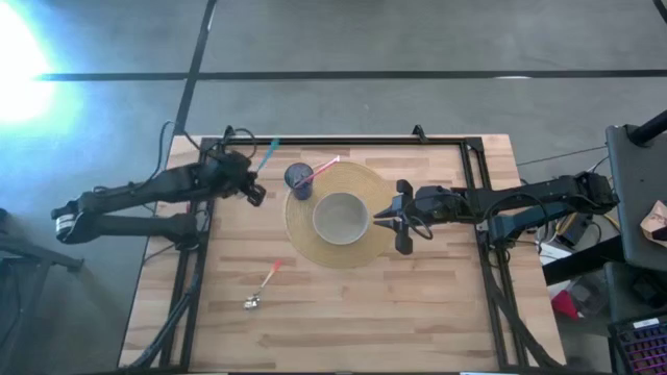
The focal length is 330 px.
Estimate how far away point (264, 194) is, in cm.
86.2
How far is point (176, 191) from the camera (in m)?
0.716
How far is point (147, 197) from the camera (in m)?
0.714
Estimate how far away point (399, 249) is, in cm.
79.2
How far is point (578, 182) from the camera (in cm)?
72.6
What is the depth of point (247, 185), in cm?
89.0
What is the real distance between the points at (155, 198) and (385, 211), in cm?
54.6
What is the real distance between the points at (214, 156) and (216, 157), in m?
0.007
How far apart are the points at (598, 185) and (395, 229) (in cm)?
43.8
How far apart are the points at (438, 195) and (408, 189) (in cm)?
15.1
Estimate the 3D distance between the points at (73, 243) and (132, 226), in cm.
12.1
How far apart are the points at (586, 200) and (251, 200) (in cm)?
75.5
